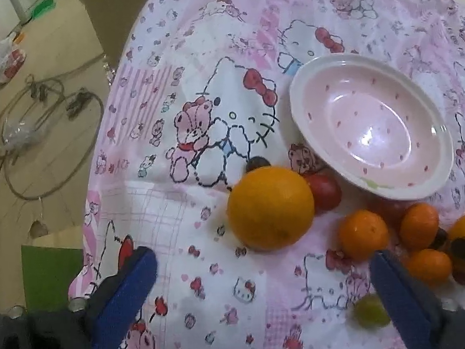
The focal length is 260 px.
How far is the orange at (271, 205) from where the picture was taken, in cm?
16.3cm
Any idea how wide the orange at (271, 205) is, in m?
0.061m
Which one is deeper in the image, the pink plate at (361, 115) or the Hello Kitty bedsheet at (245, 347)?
the pink plate
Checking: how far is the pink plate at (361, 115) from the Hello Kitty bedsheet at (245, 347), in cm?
25.9cm
